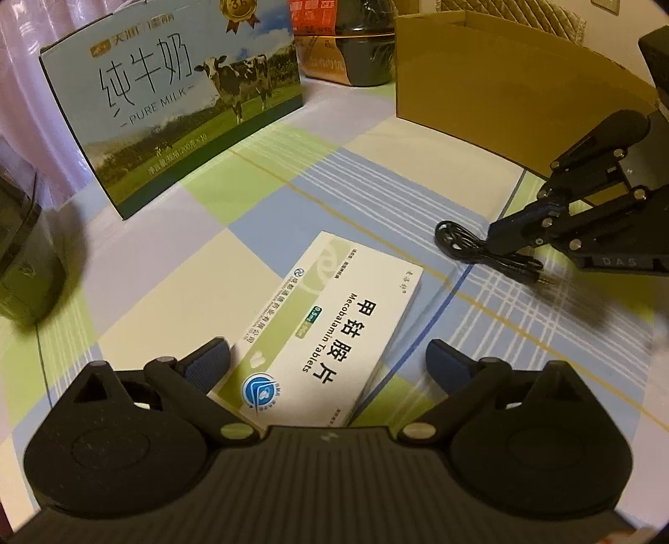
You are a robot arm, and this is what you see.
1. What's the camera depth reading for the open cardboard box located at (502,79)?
Approx. 22.0 cm.
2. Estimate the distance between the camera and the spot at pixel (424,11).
Approx. 68.5 cm.
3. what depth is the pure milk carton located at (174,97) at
Approx. 24.7 cm.
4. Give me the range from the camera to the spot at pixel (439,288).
Approx. 19.8 cm.
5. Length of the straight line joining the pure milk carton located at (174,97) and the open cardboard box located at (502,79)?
Approx. 31.5 cm.
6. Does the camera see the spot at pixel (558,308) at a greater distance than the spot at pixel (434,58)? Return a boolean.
False
